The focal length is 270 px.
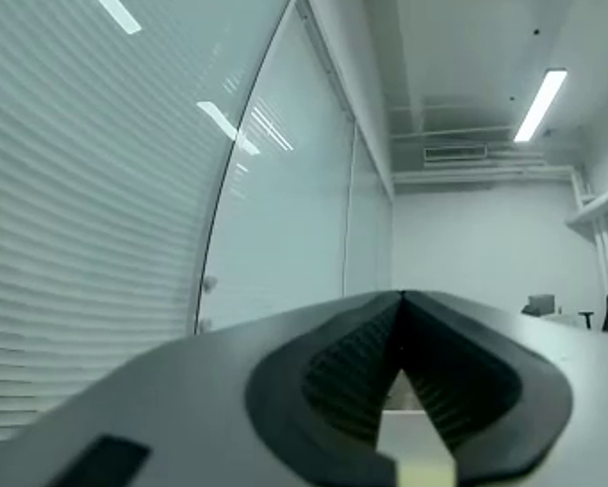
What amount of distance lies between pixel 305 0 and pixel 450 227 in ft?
10.59

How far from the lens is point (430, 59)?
1877 mm

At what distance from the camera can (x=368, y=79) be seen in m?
1.89

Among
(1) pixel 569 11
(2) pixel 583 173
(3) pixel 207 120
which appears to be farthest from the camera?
(2) pixel 583 173

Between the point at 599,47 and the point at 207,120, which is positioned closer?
the point at 207,120

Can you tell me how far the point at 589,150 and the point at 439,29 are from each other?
2.99m

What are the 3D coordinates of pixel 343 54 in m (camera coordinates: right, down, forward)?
(0.165, -1.068, 1.292)

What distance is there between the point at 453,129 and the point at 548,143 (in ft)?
4.79

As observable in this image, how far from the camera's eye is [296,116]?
98.6 cm

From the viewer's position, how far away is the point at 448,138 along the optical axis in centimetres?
303.0

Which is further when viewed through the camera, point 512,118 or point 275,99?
point 512,118

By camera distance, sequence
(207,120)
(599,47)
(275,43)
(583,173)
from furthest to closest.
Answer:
(583,173), (599,47), (275,43), (207,120)

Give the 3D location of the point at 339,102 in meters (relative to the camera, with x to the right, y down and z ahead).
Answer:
(0.171, -0.803, 1.413)

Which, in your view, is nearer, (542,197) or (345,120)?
(345,120)

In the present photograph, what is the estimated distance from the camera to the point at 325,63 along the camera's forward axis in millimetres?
1165

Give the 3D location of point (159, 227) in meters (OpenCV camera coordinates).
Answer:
(-0.280, -0.020, 0.538)

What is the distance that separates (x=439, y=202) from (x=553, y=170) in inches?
66.66

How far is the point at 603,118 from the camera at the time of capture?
175.7cm

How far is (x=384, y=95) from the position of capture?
256.3 centimetres

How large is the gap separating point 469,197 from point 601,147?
2.02 m

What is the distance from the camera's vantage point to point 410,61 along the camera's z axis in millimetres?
1956

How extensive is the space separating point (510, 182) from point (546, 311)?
6.009 feet

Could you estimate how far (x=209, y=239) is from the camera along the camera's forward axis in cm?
64.5
